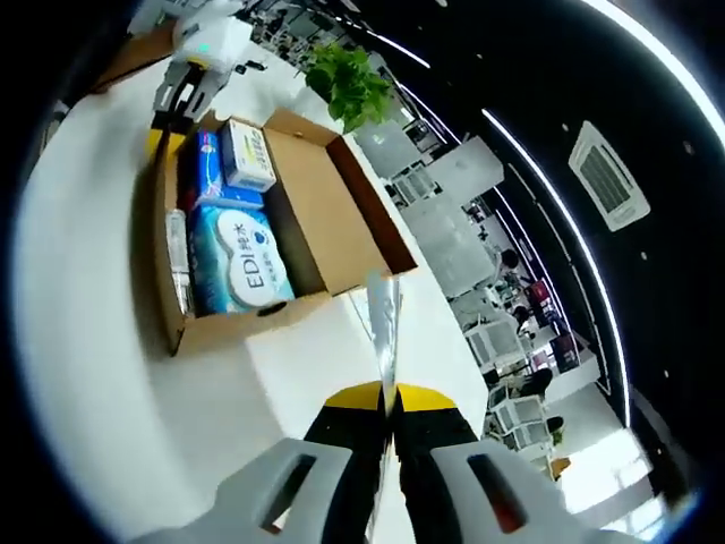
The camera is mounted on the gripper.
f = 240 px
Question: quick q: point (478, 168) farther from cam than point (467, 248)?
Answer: yes

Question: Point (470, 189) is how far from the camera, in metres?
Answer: 5.02 metres

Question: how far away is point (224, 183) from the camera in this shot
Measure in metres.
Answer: 0.22 metres

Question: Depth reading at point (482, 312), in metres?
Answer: 2.70 metres

